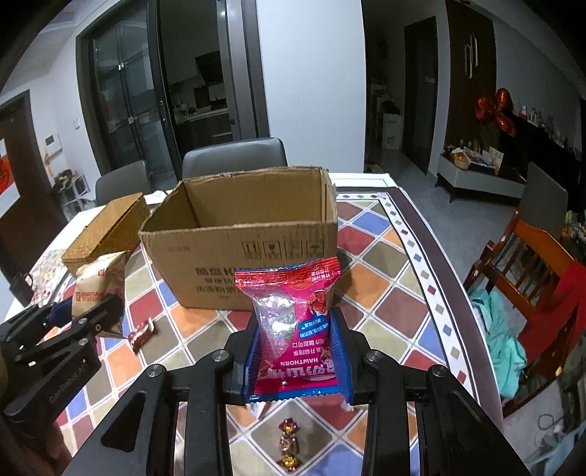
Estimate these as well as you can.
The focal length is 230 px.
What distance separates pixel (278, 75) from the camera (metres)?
About 1.000 metres from the camera.
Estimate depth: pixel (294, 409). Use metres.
Its depth is about 0.211 metres.
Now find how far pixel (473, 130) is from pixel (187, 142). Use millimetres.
About 3917 millimetres apart.
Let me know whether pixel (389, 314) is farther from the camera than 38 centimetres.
No.
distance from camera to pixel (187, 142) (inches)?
That's 117.8 inches.
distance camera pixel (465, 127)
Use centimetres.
Somewhere near 161.5 centimetres.
